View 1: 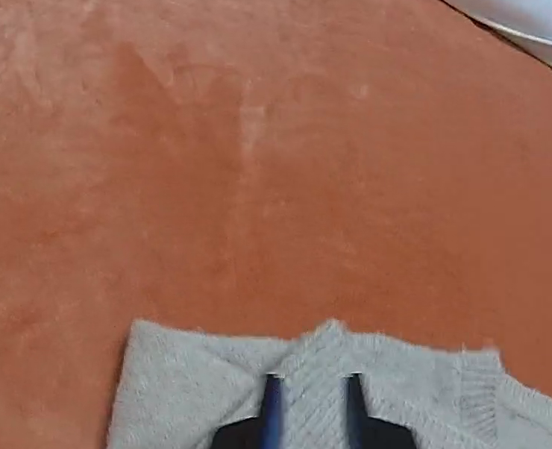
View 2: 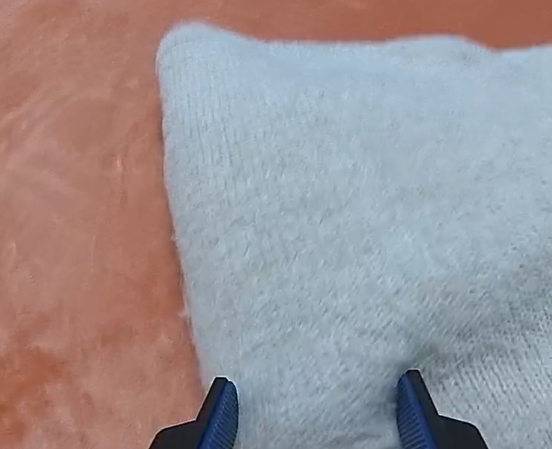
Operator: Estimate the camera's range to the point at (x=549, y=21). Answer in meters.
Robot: About 0.412 meters.
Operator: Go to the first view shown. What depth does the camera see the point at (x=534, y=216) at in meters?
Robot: About 0.427 meters.
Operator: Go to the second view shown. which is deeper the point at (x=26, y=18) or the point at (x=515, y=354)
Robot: The point at (x=26, y=18).
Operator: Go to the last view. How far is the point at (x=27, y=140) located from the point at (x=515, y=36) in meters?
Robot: About 0.427 meters.
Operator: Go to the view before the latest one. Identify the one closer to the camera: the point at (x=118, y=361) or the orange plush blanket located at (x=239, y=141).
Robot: The point at (x=118, y=361).
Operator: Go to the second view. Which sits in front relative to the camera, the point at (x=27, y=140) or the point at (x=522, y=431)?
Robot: The point at (x=522, y=431).
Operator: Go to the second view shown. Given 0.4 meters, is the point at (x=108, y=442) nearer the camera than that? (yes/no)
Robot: Yes.
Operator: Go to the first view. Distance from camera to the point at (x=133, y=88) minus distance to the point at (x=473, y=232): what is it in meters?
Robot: About -0.055 meters.
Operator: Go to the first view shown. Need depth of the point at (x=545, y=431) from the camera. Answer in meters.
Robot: About 0.266 meters.
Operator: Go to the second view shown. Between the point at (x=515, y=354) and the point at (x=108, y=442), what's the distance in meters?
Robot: About 0.159 meters.
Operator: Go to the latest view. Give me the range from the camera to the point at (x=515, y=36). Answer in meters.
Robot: About 0.380 meters.
